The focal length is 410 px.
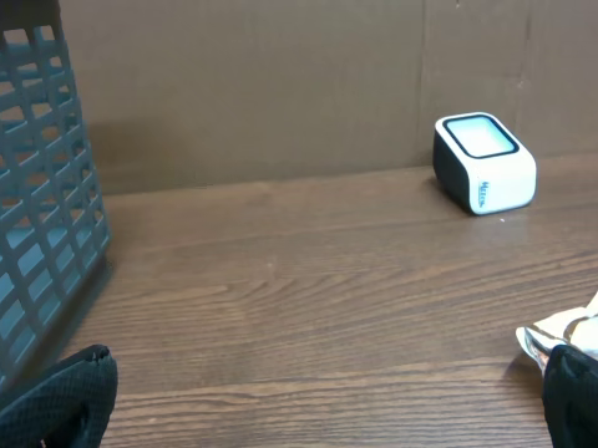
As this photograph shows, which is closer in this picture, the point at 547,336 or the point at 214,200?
the point at 547,336

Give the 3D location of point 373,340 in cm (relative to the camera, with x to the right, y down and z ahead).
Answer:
(6.1, 9.4, 32.5)

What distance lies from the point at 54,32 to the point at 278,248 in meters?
0.281

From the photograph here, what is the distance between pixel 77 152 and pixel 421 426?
0.358 metres

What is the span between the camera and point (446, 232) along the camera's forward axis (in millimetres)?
450

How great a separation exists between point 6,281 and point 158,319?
0.432ft

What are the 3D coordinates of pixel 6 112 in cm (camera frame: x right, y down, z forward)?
(-20.6, -7.9, 29.6)

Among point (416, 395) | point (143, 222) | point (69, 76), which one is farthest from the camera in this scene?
point (143, 222)

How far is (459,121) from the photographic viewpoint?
19.78 inches

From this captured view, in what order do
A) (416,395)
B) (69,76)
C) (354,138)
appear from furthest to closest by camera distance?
(354,138) > (69,76) > (416,395)

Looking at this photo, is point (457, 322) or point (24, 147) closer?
point (24, 147)

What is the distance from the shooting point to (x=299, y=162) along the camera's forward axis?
2.026ft

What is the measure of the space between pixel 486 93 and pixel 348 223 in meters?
0.286

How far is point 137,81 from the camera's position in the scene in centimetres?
56.6

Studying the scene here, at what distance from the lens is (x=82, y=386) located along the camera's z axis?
0.086m

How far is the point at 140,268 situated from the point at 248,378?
0.694 ft

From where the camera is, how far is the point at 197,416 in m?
0.283

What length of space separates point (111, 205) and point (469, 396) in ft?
1.748

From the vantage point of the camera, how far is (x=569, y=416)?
8.3cm

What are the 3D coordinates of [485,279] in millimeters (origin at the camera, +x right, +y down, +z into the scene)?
(177, 53, 373)

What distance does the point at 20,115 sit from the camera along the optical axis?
30.5 centimetres

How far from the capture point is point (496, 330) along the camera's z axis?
317mm

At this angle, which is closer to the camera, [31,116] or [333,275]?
[31,116]
